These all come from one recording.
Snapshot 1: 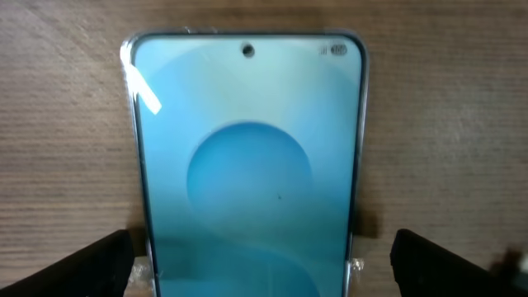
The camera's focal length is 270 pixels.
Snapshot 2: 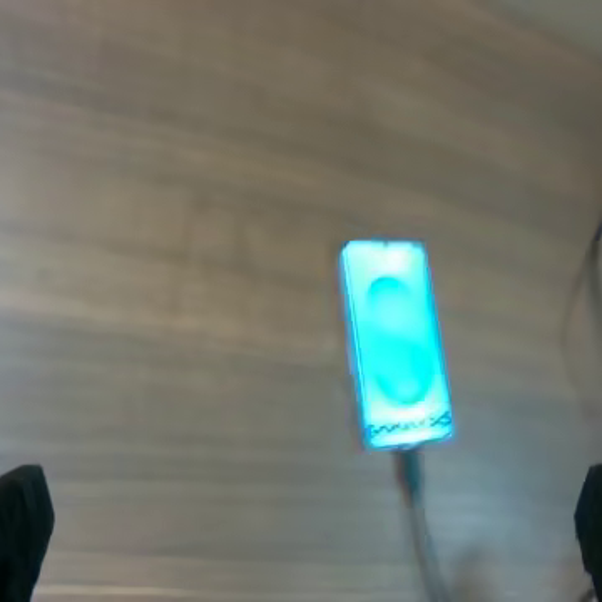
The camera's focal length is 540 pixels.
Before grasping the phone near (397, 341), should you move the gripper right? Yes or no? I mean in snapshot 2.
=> Yes.
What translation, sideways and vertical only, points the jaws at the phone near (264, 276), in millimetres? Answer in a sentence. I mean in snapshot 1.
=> Pointing the fingers straight at the phone near (264, 276) calls for a shift of 1 mm right and 12 mm down.
